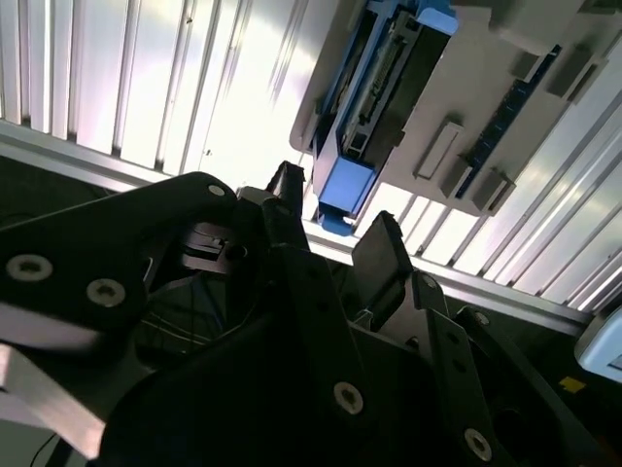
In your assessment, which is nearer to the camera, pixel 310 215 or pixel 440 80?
pixel 440 80

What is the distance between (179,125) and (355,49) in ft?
0.56

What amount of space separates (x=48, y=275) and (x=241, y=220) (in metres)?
0.05

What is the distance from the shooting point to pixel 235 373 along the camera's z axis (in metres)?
0.07

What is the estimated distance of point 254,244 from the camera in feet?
0.37

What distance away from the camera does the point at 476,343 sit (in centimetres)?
11.3

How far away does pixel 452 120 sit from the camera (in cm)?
32.9

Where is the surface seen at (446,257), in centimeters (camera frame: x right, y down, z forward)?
(14.9, 2.9, 41.9)

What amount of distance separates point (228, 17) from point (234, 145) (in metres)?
0.10

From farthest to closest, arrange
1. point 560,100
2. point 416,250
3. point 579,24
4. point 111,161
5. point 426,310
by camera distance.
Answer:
point 416,250
point 111,161
point 560,100
point 579,24
point 426,310

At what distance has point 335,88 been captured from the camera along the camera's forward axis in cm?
29.3

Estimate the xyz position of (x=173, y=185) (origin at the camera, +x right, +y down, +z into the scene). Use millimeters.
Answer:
(-37, -12, 103)

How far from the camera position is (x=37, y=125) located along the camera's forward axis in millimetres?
343

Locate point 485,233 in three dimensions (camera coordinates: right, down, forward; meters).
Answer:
(0.184, 0.002, 0.402)

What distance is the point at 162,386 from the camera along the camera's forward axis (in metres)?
0.06

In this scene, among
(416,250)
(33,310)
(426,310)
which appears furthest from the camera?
(416,250)

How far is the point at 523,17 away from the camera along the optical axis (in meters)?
0.17

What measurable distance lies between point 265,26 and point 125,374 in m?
0.30

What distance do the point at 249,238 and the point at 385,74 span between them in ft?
0.35

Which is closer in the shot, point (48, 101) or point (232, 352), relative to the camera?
point (232, 352)

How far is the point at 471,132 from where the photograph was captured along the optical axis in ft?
1.10

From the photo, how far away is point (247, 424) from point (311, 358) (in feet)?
0.05

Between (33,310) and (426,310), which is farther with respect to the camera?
(426,310)
